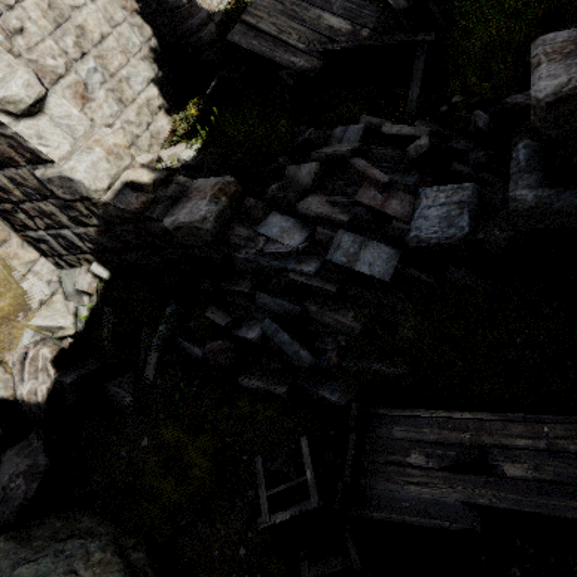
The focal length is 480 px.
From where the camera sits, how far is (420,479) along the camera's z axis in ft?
12.4

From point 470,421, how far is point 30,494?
209 inches

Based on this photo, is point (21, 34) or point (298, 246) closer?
point (298, 246)

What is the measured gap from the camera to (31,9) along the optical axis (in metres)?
7.44

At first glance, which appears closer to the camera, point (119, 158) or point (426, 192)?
point (426, 192)

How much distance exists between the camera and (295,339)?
509 centimetres

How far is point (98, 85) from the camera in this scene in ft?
27.3

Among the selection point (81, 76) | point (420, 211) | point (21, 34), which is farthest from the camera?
point (81, 76)

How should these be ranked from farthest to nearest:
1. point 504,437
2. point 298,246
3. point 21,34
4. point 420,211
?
point 21,34 → point 298,246 → point 420,211 → point 504,437

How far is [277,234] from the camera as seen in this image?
18.5 feet

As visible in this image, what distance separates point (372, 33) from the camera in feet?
24.5

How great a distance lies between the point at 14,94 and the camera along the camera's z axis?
5245 millimetres

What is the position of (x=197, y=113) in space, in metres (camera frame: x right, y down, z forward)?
(-1.63, -3.29, 9.42)

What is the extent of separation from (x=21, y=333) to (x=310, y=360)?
175 inches

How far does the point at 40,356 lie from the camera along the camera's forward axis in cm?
657

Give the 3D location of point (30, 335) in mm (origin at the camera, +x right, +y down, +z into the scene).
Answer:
(-3498, 668, 7110)

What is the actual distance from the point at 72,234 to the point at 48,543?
12.1ft

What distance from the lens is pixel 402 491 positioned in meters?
3.81

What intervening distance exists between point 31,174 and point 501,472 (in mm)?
5838

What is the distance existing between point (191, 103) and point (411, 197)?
5.85 meters

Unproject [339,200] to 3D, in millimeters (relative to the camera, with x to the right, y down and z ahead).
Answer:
(630, -1008, 5465)

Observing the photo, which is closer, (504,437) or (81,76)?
(504,437)

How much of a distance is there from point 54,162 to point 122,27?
442cm
